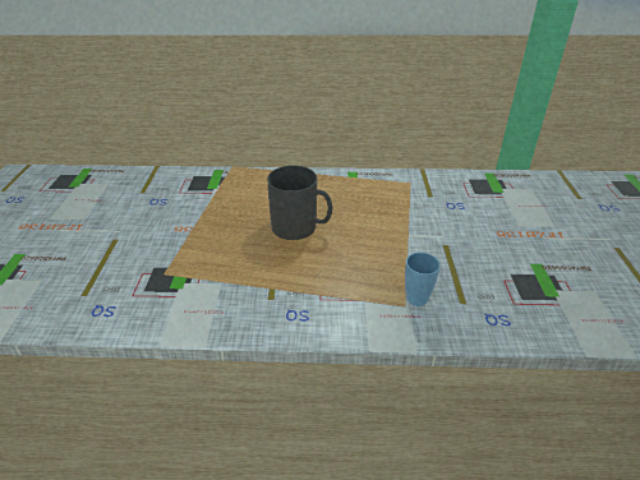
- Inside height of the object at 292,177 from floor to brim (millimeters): 112 mm
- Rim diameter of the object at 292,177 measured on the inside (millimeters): 93 mm
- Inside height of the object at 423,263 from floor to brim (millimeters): 77 mm
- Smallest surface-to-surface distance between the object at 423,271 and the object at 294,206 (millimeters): 198 mm
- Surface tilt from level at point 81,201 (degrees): 0 deg
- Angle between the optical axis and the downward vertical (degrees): 51 deg
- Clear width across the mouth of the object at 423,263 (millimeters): 51 mm
